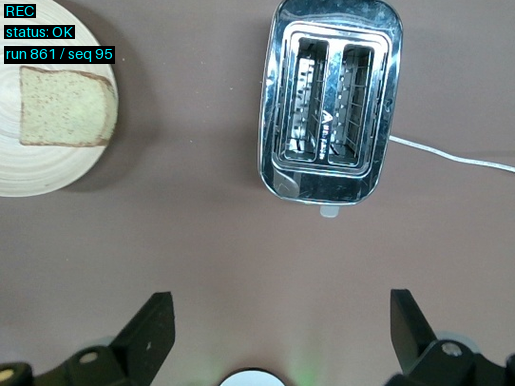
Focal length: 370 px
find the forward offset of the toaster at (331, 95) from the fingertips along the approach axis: about 0.275 m
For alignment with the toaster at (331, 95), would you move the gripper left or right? right
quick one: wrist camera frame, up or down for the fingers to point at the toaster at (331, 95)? up
